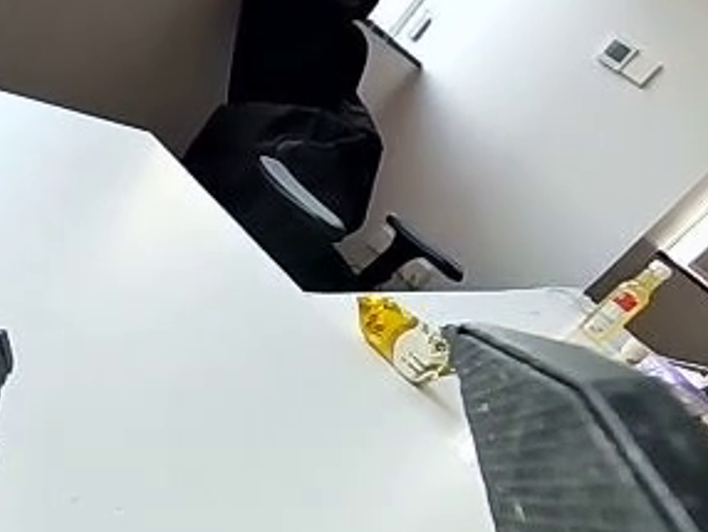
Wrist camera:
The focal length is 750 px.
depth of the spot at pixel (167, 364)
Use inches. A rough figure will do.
about 16 in
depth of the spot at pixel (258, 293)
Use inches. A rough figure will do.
about 23 in
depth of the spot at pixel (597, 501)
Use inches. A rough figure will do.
about 3 in
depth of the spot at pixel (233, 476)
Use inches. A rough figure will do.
about 15 in
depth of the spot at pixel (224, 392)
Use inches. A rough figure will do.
about 17 in
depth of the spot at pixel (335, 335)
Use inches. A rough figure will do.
about 25 in
